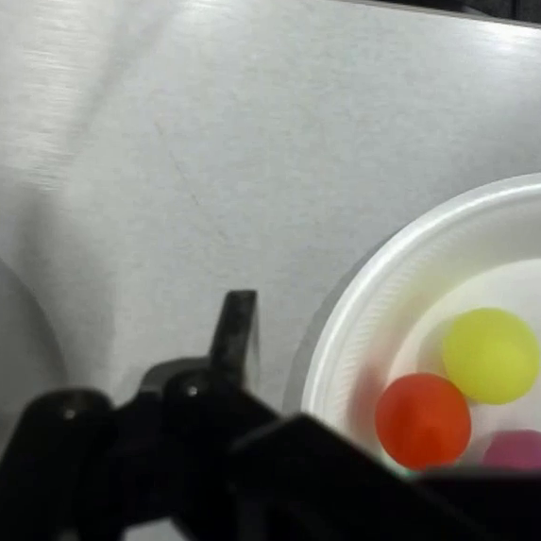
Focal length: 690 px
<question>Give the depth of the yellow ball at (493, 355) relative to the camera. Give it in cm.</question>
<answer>Somewhere near 27.6 centimeters.</answer>
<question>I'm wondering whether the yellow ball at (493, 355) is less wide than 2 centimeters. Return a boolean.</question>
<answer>false</answer>
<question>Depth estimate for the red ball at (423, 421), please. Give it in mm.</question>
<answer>It's 270 millimeters away.</answer>
